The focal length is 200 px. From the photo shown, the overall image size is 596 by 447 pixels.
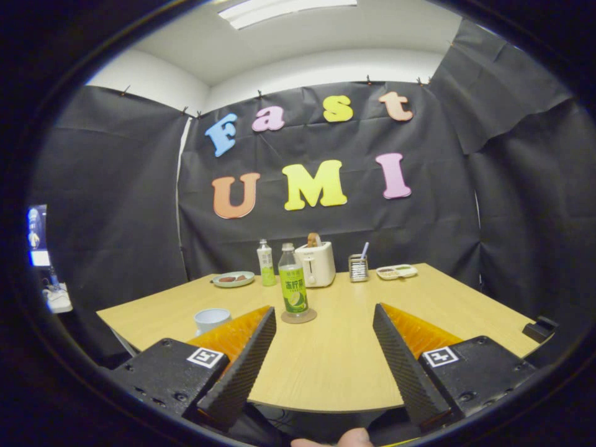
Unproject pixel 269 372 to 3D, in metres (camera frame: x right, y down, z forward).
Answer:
(-0.054, 0.243, 0.206)

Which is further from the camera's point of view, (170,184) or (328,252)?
(170,184)

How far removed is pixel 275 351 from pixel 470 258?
95.6 centimetres

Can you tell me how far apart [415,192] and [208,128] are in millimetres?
1532

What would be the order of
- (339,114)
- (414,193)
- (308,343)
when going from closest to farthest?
(308,343), (414,193), (339,114)

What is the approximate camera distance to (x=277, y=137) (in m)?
1.13

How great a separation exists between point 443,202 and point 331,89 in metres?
1.12

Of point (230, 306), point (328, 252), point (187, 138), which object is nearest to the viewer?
point (230, 306)

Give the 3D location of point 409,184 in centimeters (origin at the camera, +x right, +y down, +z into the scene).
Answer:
(55.4, -23.1, 87.9)

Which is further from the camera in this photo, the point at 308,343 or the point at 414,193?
the point at 414,193

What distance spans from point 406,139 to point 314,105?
2.111ft

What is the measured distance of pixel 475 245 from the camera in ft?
2.17

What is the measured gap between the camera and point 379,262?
0.92 meters

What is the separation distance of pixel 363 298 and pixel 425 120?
1.11m

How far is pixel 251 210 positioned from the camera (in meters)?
1.12

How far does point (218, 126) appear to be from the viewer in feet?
4.12

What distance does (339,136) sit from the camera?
40.74 inches

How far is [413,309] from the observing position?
33.1 cm

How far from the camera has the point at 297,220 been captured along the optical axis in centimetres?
104.9

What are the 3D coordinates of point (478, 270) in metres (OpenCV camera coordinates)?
(0.865, 0.267, 0.640)

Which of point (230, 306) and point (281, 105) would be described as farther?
point (281, 105)

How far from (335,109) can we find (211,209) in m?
1.06

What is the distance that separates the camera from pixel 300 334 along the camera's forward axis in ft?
1.07
